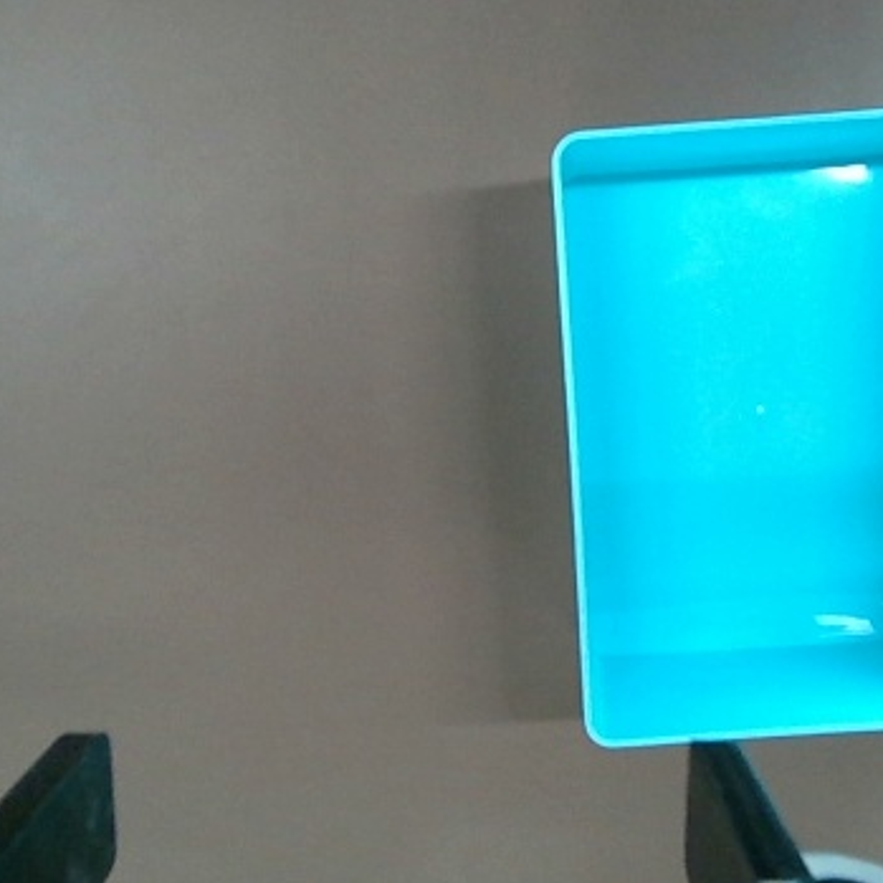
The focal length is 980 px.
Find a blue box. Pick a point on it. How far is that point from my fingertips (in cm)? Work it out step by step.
Where the fingertips would meet: at (409, 762), depth ≈ 16.4 cm
Blue box: at (803, 294), depth ≈ 58.7 cm
Ahead = object depth - fingertip depth = 58.7 - 16.4 = 42.3 cm
Right of the fingertips ≈ 20.9 cm
Down from the fingertips ≈ -12.7 cm
Distance = sqrt(ahead^2 + right^2 + down^2) = sqrt(42.3^2 + 20.9^2 + (-12.7)^2) = 48.9 cm
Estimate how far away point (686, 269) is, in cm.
58.7
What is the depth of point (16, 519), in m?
0.617
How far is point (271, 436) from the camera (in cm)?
60.6
